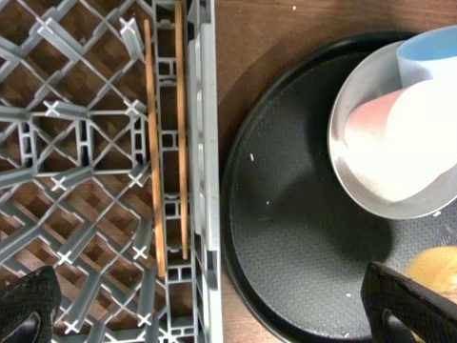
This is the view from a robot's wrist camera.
Question: Is the round tray at <304, 238> right of the gripper or left of it?
Answer: right

Question: What advance is still needed to bring the fingertips level with the round tray at <304, 238> in inches?
Answer: 8.1

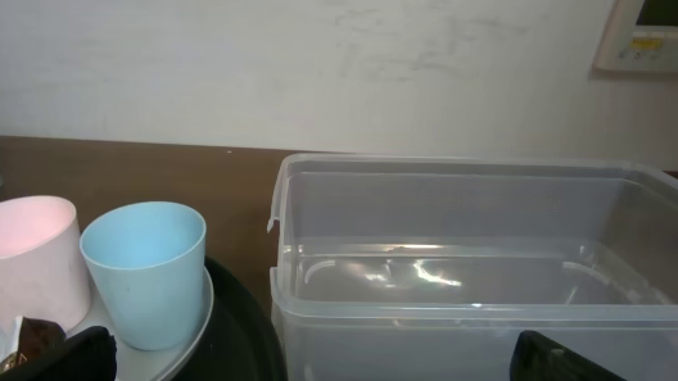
Question: Is the pink cup at <13, 257> right of the gripper or left of it?
Answer: left

Question: What advance is still needed to bring the fingertips level with the pink cup at <13, 257> in inches?
Answer: 5.4

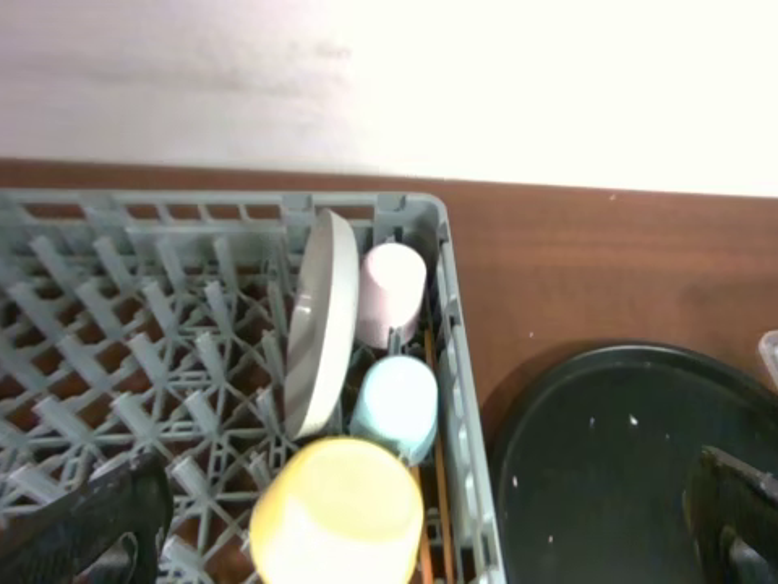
Question: Is the pink cup at <393, 273> right of the gripper or left of it?
Answer: left

Question: What advance is still needed to bring the fingertips level with the pink cup at <393, 273> in inches?
Answer: 14.2

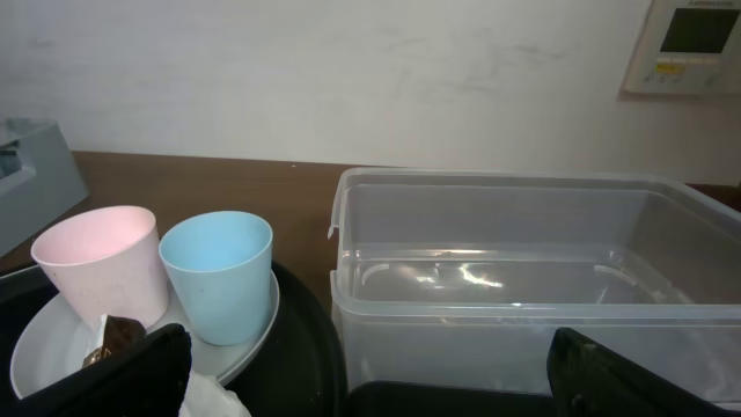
Question: Is the pink cup at <96, 271> right of the gripper or left of it?
Answer: left

Question: What advance is still needed to bring the fingertips level with the round black tray at <292, 382> in inches?
Answer: 4.7

